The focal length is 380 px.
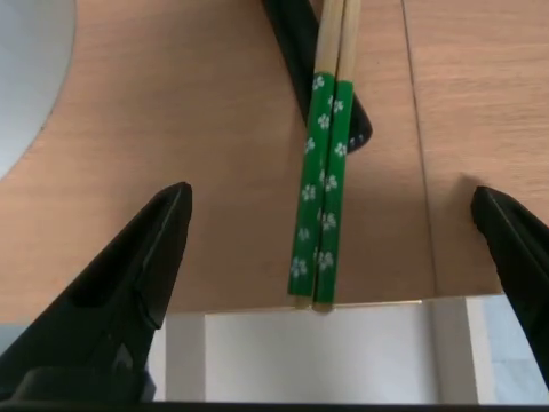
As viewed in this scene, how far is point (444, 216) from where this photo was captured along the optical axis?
136 millimetres

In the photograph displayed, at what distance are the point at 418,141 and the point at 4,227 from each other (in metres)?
0.172

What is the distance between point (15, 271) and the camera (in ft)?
0.522

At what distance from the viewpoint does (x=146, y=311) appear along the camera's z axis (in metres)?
0.097

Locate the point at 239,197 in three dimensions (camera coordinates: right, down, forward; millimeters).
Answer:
(-14, -3, 151)

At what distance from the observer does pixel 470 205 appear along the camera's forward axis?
0.135 m

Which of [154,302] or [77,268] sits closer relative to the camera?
[154,302]

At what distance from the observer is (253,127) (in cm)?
15.5

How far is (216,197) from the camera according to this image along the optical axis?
0.498 feet

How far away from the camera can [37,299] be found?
15.6cm

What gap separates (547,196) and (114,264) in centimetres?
14.8

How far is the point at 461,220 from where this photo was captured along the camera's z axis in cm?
13.5

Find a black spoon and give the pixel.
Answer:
(286, 34)

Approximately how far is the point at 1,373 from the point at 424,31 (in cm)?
17.2

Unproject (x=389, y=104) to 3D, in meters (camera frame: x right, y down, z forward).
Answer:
(0.046, -0.041, 0.147)

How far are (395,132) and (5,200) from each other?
16.3cm

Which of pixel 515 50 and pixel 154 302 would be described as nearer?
pixel 154 302
